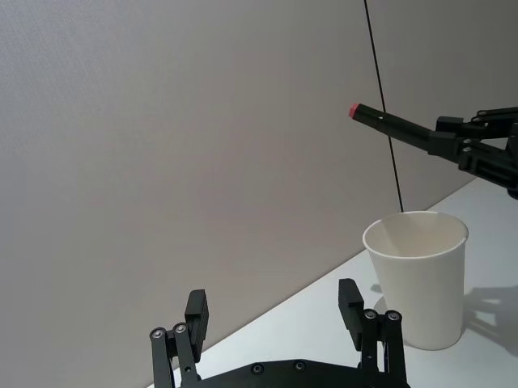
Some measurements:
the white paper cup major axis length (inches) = 5.1
